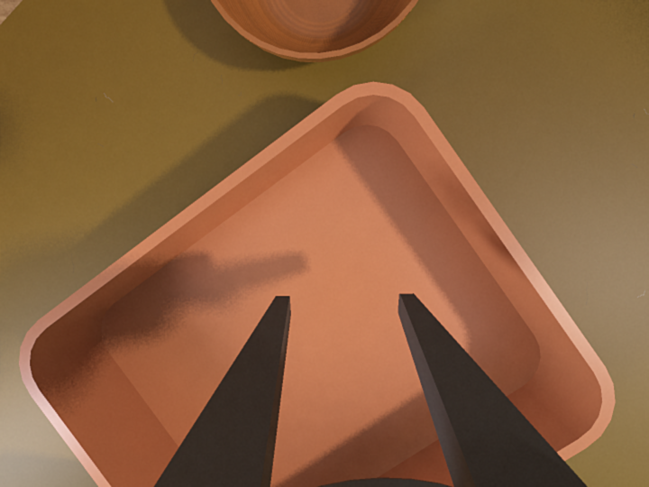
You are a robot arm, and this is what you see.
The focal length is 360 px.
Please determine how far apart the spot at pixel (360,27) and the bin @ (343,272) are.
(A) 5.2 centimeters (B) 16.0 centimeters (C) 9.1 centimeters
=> B
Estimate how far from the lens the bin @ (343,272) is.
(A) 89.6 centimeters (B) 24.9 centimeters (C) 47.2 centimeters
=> B
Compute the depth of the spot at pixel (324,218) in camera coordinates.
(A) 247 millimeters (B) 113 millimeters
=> A
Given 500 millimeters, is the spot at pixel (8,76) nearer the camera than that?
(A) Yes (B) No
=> A
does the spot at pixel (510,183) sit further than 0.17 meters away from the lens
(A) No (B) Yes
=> B
